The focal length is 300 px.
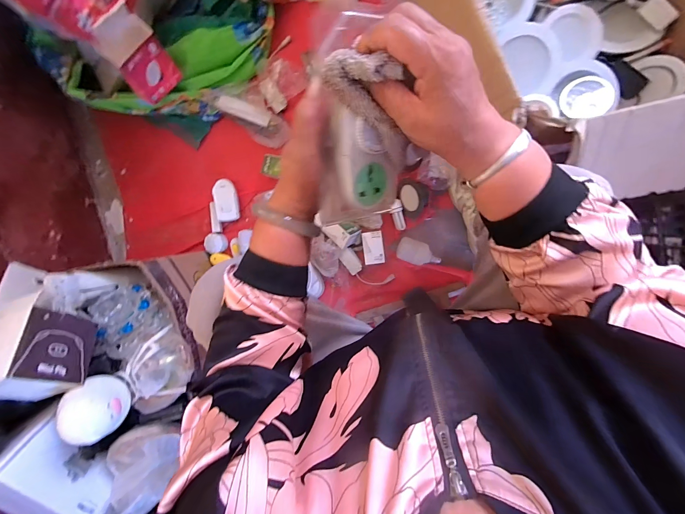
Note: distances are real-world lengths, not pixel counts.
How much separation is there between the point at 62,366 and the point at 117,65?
1.901 feet

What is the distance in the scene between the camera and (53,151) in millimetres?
815

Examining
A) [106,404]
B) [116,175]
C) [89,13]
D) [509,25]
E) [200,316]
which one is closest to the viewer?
[200,316]

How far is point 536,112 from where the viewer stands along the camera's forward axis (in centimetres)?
42.5

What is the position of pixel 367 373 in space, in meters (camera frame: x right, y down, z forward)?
(0.023, 0.109, 0.284)

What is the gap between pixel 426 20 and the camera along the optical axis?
209mm

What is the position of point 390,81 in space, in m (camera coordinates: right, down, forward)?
(0.035, -0.129, 0.223)

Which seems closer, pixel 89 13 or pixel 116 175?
pixel 89 13

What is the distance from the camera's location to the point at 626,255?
0.811 feet

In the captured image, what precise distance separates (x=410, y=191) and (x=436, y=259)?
181 millimetres

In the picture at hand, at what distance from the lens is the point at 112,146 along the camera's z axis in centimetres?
86.7

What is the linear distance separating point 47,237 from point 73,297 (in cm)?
30.5

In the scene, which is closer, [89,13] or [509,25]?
[509,25]

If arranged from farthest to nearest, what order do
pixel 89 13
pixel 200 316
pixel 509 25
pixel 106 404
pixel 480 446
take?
1. pixel 89 13
2. pixel 509 25
3. pixel 106 404
4. pixel 200 316
5. pixel 480 446

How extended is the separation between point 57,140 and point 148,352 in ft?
2.34

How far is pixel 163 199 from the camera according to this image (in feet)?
2.96

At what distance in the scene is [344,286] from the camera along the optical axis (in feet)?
2.69

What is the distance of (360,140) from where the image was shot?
0.26m

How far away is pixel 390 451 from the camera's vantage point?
20.1 cm

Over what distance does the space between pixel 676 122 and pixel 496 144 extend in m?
0.38

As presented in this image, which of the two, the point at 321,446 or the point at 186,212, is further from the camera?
the point at 186,212

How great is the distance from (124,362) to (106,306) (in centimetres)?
11.6

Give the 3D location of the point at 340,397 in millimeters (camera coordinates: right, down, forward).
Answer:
(-2, 128, 276)
